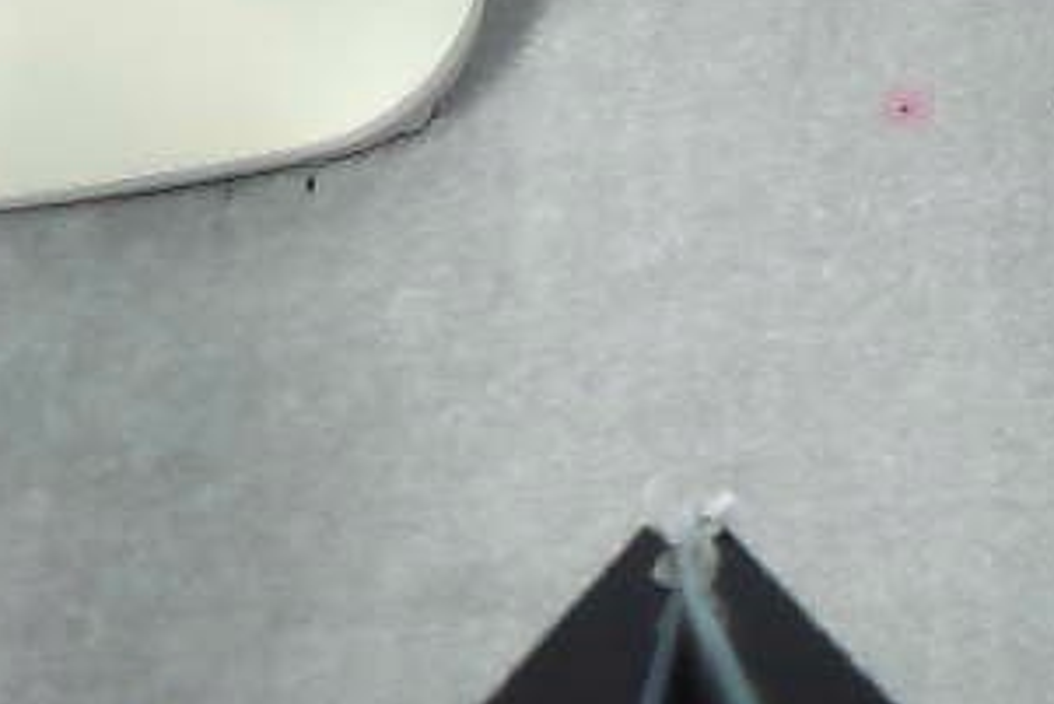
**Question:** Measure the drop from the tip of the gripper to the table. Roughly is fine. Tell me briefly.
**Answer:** The tool tip's height over the table is 8 inches.

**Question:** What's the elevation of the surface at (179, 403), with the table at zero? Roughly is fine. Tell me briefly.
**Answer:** The surface at (179, 403) is 0 inches above the table.

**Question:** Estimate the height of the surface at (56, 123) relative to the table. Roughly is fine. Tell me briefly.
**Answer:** Relative to the table, the height of the surface at (56, 123) is 2 inches.

